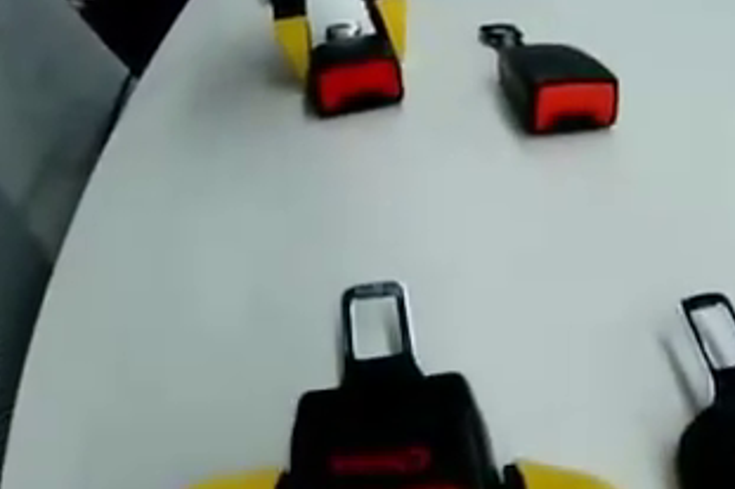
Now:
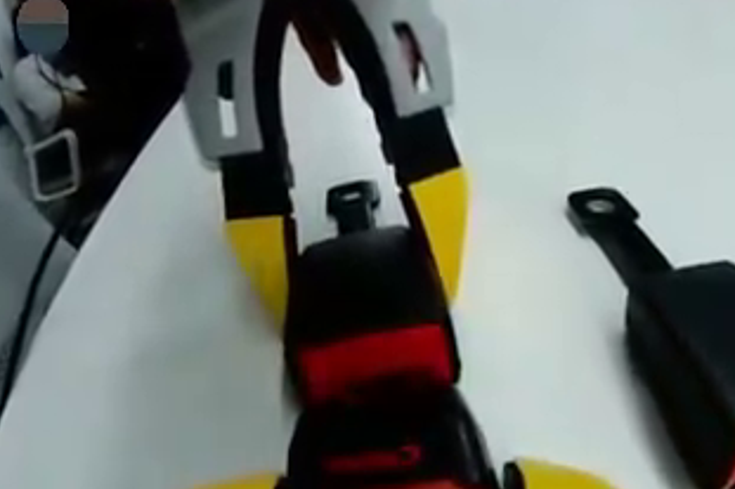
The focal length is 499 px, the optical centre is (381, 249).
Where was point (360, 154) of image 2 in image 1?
[349, 13]
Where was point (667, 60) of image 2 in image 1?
out of view
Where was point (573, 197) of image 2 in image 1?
[484, 28]
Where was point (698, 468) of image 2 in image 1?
[527, 120]
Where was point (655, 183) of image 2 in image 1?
[546, 27]
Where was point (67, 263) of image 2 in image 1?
[134, 84]
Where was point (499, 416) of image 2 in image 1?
[424, 109]
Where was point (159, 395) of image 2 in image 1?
[226, 120]
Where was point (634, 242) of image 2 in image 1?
[516, 46]
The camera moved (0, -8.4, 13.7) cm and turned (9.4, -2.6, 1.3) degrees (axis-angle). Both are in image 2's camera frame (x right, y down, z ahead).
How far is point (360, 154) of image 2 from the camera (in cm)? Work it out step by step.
In image 1: (349, 13)
Lens distortion: too large to triangulate
Depth ≈ 31.5 cm
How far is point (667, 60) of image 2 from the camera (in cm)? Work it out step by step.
In image 1: out of view, so can't triangulate
Depth ≈ 40.5 cm
